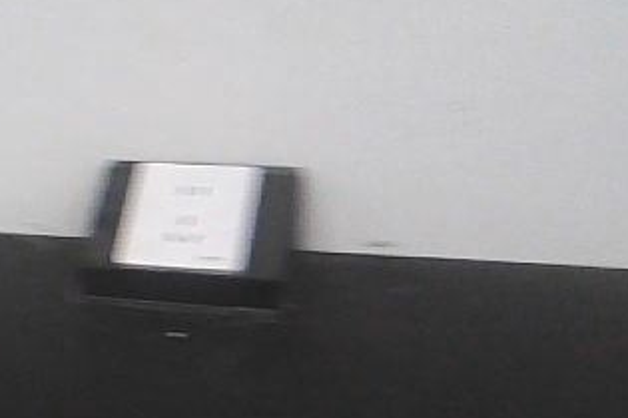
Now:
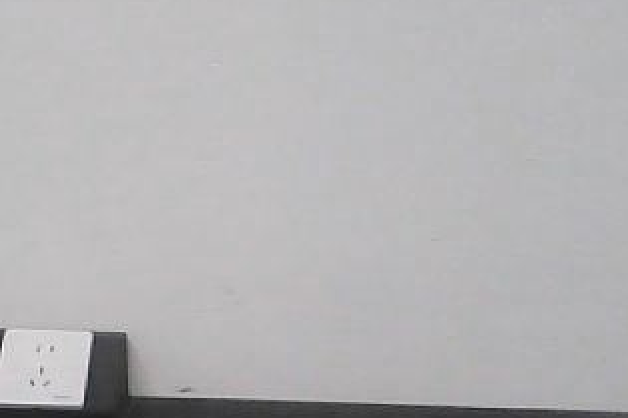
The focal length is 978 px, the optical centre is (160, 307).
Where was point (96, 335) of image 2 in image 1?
[266, 171]
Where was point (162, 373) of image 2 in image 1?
[350, 221]
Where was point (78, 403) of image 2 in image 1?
[230, 266]
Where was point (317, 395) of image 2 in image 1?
[569, 257]
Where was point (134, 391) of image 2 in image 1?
[313, 244]
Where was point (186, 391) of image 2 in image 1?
[379, 245]
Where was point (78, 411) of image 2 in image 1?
[230, 277]
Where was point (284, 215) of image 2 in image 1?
out of view
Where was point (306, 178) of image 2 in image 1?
out of view
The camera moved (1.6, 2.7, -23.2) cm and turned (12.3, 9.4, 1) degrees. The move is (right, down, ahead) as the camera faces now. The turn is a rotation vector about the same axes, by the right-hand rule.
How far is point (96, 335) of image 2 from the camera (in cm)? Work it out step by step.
Match in image 1: (266, 171)
Lens distortion: small
With the camera's turn undone = (266, 171) rotated by (-12.3, -9.4, -1) degrees = (104, 382)
Disparity in y = 382 - 335 = 47 px
Pixels from centre = 382 - 307 = 75 px
Depth = (focal length * move down - pixels from centre * move ahead) / disparity = (978 * 2.7 - 75 * (-23.2)) / 47 = (2640.6 - (-1740)) / 47 = 4380.6 / 47 = 93.2 cm
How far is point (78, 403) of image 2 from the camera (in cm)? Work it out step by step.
Match in image 1: (230, 266)
Lens distortion: small
With the camera's turn undone = (230, 266) rotated by (-12.3, -9.4, -1) degrees = (70, 478)
Disparity in y = 478 - 403 = 75 px
Pixels from centre = 478 - 307 = 171 px
Depth = (focal length * move down - pixels from centre * move ahead) / disparity = (978 * 2.7 - 171 * (-23.2)) / 75 = (2640.6 - (-3967.2)) / 75 = 6607.8 / 75 = 88.1 cm
